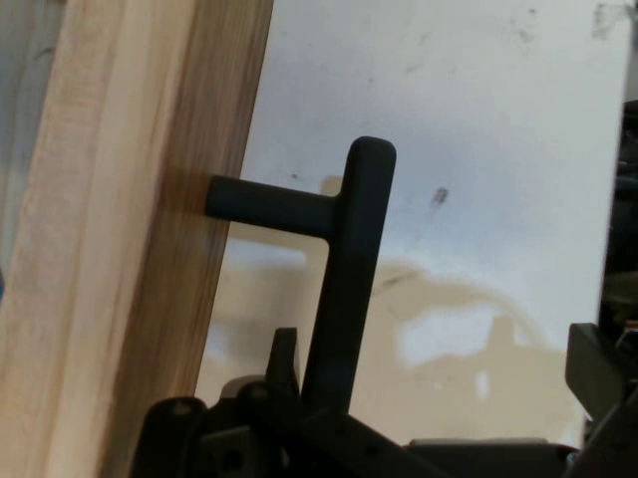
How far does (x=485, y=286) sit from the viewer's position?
0.253 metres

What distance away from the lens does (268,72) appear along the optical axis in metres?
0.259

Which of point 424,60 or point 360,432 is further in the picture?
point 424,60

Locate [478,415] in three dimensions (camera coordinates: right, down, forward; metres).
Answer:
(0.065, 0.073, 0.250)

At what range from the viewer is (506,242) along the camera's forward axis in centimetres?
25.5

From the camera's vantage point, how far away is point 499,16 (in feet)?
0.857

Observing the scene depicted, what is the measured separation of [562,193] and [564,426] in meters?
0.096

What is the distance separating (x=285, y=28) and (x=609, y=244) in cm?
16.8

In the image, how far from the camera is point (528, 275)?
0.254m

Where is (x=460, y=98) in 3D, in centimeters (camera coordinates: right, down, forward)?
(6.0, -6.0, 25.9)

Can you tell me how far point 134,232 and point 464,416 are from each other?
178 millimetres

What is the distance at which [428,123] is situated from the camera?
25.8cm

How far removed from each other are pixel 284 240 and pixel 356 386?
0.068 m

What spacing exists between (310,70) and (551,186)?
0.114 meters

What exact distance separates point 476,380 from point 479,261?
0.050 meters

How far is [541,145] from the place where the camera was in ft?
0.844

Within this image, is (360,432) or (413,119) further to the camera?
(413,119)

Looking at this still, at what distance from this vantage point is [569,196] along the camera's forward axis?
256 mm

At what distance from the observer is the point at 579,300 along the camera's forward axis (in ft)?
0.829

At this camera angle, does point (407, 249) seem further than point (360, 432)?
Yes

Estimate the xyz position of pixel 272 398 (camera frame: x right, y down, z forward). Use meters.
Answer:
(-0.010, 0.033, 0.123)
